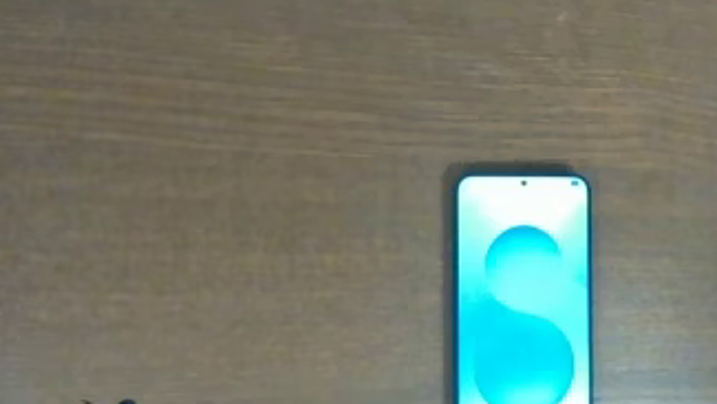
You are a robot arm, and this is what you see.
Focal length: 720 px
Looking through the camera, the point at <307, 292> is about 0.38 m away.
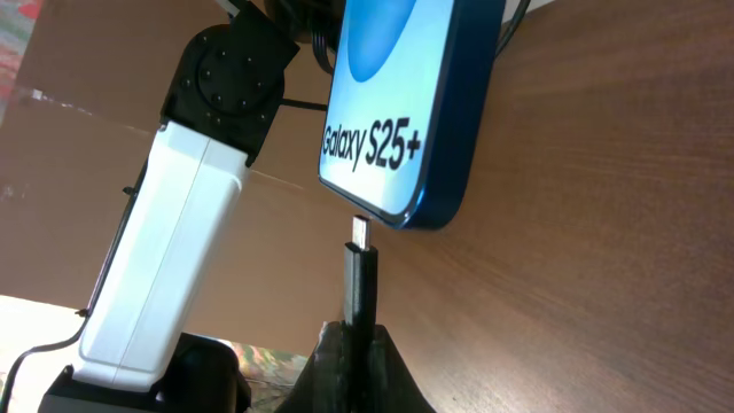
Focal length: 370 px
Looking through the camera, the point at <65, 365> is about 0.25 m away.
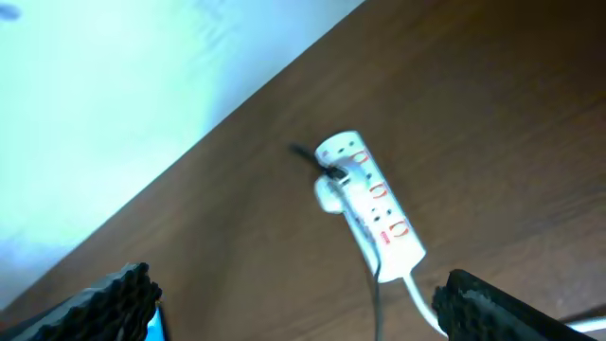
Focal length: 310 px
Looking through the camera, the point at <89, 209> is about 0.69 m away.
